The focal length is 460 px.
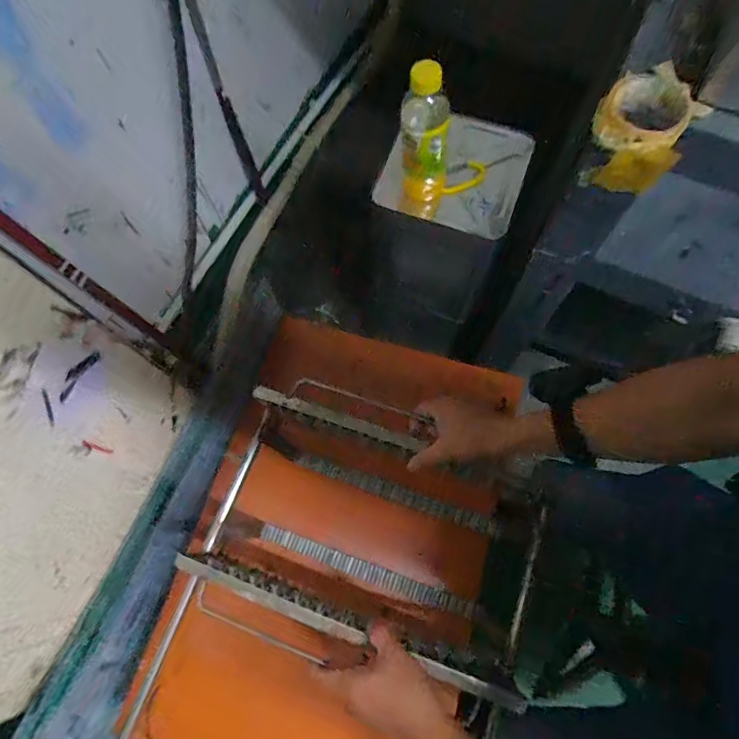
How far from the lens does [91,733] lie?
73.1cm

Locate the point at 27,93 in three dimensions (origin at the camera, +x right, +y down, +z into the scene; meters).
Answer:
(-0.527, -0.426, 0.708)

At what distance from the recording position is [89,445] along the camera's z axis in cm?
50.3

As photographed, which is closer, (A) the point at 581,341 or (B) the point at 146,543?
(B) the point at 146,543

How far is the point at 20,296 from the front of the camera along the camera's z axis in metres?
0.377

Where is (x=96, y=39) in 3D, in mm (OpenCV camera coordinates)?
(-436, -529, 735)

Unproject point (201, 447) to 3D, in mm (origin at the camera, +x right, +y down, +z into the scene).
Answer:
(-280, 130, 765)

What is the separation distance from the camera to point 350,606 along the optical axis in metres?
0.724

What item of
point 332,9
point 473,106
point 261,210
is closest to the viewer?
point 473,106

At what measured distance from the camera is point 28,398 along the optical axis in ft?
1.349

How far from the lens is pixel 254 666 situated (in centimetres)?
70.8

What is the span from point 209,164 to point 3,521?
3.079 feet

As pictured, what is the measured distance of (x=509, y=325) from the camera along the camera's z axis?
886 millimetres

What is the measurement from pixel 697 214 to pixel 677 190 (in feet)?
0.169

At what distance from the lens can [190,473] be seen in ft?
2.464

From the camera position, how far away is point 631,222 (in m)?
0.604

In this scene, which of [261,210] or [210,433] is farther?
[261,210]

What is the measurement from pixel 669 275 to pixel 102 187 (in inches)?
38.66

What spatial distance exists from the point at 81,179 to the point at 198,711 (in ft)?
2.957

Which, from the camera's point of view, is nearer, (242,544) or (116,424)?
(116,424)

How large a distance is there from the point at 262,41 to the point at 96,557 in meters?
1.104

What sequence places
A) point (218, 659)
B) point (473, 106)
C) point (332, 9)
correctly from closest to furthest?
point (218, 659) → point (473, 106) → point (332, 9)

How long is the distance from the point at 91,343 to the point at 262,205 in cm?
95.1
